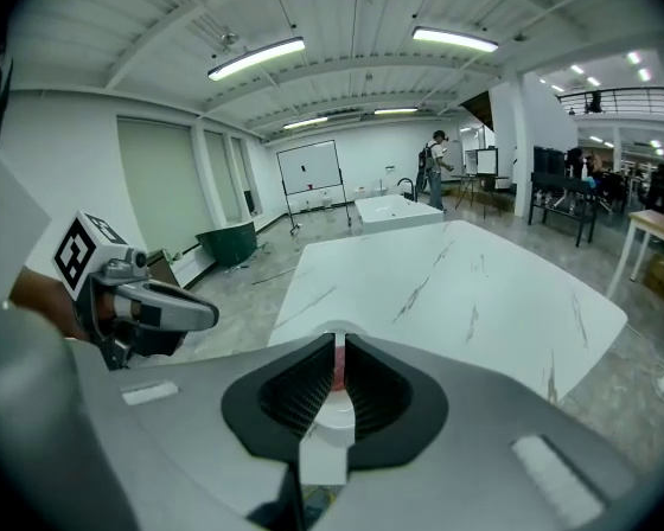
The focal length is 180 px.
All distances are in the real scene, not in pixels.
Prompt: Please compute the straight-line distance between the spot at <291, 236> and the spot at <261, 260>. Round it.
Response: A straight line from the spot at <291, 236> to the spot at <261, 260> would be 112cm long.

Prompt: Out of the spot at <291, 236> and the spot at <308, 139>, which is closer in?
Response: Between the spot at <291, 236> and the spot at <308, 139>, the one that comes first in depth is the spot at <291, 236>.

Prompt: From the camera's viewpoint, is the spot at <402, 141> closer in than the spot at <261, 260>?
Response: Nope

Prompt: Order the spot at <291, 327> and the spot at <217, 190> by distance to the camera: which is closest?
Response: Looking at the spot at <291, 327> and the spot at <217, 190>, what sits nearer the lens is the spot at <291, 327>.

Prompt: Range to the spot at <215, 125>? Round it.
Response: The camera is separated from the spot at <215, 125> by 284cm.

